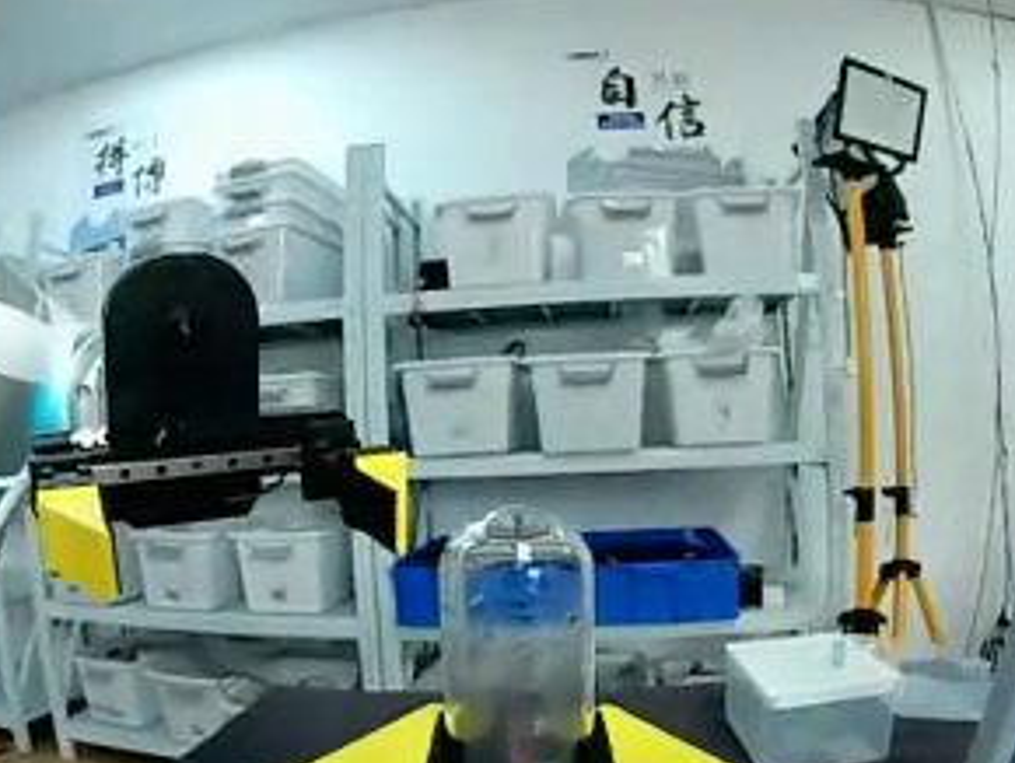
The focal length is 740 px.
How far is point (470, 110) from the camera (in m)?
2.363
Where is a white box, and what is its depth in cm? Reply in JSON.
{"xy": [586, 390], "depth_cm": 171.5}
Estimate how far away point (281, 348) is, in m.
2.254
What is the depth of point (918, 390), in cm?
221.9
